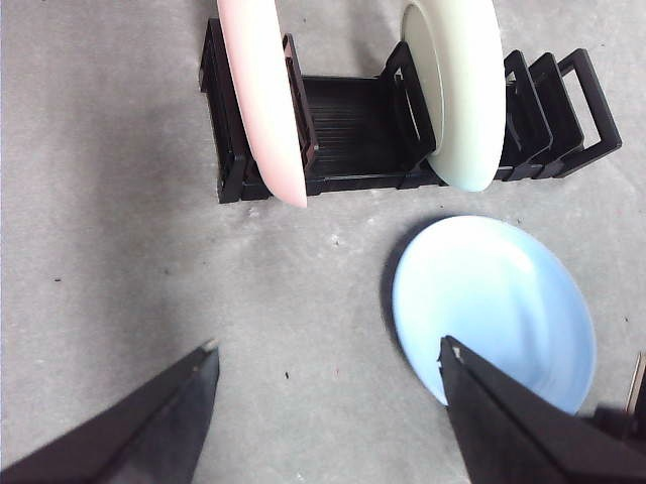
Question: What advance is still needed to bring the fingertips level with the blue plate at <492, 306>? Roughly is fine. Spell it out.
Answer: thirty centimetres

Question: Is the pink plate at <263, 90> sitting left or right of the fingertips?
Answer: left

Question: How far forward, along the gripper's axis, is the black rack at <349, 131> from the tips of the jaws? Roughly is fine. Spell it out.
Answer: thirty-five centimetres

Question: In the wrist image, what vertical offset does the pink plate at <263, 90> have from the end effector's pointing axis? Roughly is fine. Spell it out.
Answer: up six centimetres

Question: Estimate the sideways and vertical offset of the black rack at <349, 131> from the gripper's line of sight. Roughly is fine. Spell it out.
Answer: right two centimetres, then up two centimetres

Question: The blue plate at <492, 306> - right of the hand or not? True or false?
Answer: true

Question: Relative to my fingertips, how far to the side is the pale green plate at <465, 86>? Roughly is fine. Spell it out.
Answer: right nine centimetres

